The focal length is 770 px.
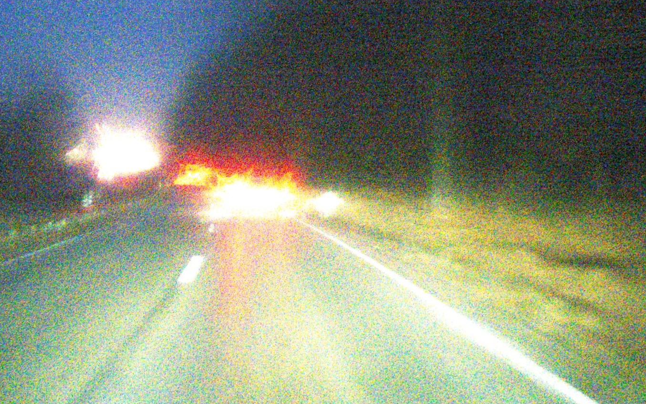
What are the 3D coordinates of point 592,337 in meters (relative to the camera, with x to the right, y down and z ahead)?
(2.46, 1.18, 7.23)

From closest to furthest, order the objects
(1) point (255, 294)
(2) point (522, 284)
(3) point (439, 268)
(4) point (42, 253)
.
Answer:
1. (1) point (255, 294)
2. (2) point (522, 284)
3. (3) point (439, 268)
4. (4) point (42, 253)

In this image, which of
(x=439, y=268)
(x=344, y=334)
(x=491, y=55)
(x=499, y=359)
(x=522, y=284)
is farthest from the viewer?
(x=491, y=55)

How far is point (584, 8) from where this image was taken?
1681 centimetres

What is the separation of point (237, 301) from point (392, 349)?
348 centimetres

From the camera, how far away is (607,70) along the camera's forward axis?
16743mm

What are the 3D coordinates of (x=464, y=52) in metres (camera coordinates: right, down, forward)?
(4.70, -4.73, 25.78)

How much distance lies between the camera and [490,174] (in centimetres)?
2772

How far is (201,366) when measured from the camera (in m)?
6.77

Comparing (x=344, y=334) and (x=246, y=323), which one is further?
(x=246, y=323)

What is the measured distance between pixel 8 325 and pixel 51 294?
7.07ft

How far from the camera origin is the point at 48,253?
17636 millimetres

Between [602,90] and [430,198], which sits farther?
[430,198]

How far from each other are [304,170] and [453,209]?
3948 cm

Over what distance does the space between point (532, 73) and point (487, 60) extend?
3799 millimetres

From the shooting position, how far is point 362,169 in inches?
1686

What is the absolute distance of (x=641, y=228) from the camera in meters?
15.8

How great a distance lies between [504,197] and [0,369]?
1740 centimetres

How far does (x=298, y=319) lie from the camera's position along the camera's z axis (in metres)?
8.76

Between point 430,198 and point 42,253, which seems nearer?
point 42,253

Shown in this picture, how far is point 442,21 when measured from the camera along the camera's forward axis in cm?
2385

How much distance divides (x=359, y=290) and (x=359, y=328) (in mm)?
3068

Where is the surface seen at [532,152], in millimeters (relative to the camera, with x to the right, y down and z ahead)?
(5345, -1208, 19960)
